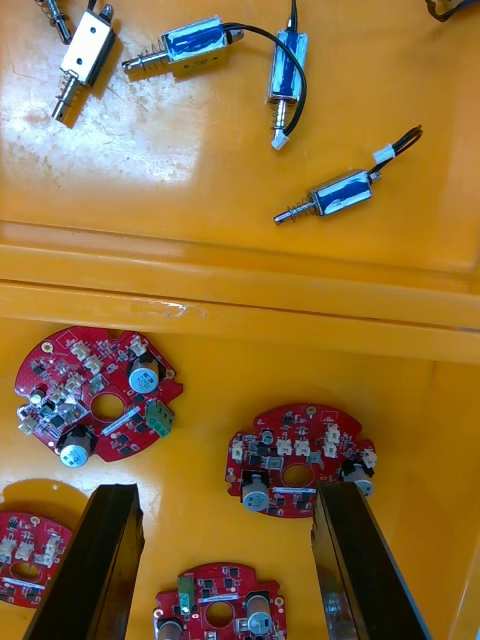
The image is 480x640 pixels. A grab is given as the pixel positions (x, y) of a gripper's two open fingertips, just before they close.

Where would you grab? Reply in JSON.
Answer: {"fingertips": [[307, 169], [330, 234]]}

